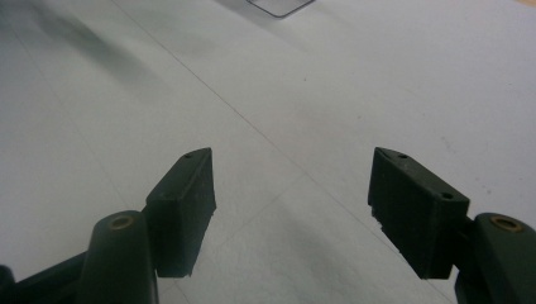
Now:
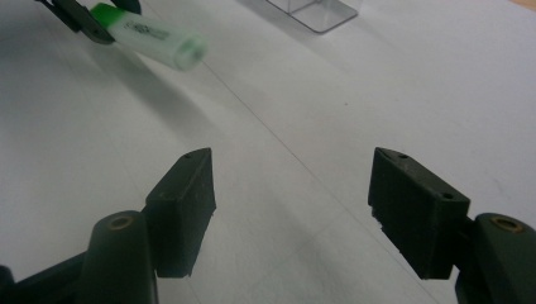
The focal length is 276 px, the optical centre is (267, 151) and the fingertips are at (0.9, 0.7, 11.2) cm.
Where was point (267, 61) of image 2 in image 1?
[230, 46]
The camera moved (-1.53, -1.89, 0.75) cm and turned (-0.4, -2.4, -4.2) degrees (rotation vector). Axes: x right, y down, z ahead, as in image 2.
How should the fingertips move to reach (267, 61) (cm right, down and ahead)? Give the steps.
Match in image 1: (230, 46)
Lens distortion: small
With the camera's turn undone = (230, 46) rotated by (0.4, 2.4, 4.2) degrees = (249, 42)
Disparity in y = 42 - 61 = -19 px
Pixels from centre = 42 - 151 = -109 px
Depth = (focal length * move down - pixels from centre * move ahead) / disparity = (276 * (-1.89) - (-109) * 0.75) / (-19) = (-521.64 - (-81.75)) / (-19) = -439.89 / (-19) = 23.2 cm
Right of the camera = (x - centre x) * depth / focal length = (267 - 267) * 23.2 / 276 = 0.0 cm
Down from the camera = (y - centre y) * depth / focal length = (61 - 151) * 23.2 / 276 = -7.6 cm
From the fingertips = (right, down, depth) - fingertips = (0.0, -7.6, 23.2) - (0.9, 0.7, 11.2) = (-0.9, -8.3, 12.0) cm
Between the fingers? no
